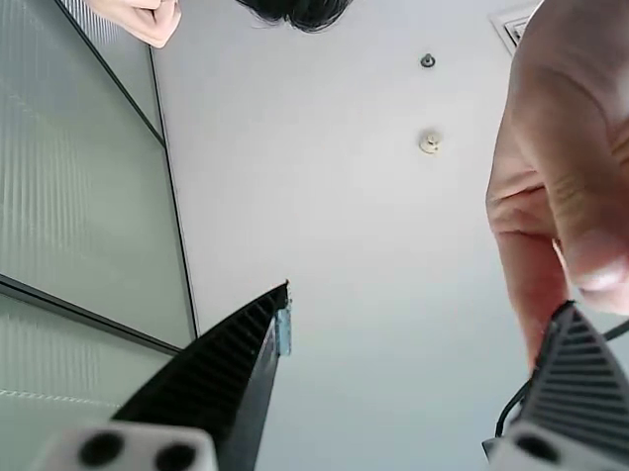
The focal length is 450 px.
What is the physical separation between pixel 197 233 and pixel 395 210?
0.605m

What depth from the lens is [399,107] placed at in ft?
4.309

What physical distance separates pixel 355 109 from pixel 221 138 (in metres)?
0.428

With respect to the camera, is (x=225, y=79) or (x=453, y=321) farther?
(x=225, y=79)

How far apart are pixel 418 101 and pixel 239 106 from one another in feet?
1.811

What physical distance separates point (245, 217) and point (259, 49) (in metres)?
0.542

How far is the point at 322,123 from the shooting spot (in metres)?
1.354

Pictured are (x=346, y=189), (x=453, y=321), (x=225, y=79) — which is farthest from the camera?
(x=225, y=79)

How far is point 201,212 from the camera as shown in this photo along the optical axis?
139.0cm

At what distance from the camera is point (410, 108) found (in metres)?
1.306

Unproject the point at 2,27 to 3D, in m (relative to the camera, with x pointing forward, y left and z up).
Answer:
(0.827, 0.581, 0.388)

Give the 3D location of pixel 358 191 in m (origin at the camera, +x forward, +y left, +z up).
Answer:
(1.299, -0.127, 0.128)

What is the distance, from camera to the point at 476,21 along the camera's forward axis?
130.1cm

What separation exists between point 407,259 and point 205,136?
740 mm

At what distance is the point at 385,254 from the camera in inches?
49.34

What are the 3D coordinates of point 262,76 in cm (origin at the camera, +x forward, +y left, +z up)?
(141.5, 16.2, 50.1)

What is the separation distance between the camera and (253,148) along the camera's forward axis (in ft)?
4.549

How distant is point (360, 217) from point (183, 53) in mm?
809

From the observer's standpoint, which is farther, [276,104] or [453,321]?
[276,104]

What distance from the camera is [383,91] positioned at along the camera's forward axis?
1.330m

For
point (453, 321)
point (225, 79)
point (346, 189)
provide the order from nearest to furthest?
point (453, 321), point (346, 189), point (225, 79)

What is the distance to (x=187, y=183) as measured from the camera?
4.640ft
